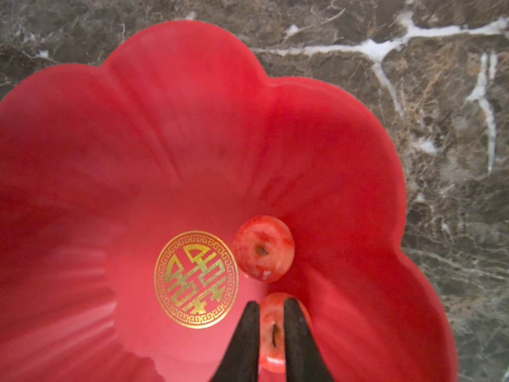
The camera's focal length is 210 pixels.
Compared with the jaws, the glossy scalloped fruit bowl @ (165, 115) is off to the left.
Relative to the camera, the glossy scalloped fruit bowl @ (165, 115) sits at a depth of 130mm.
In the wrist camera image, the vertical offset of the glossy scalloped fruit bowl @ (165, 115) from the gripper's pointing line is 67mm up.
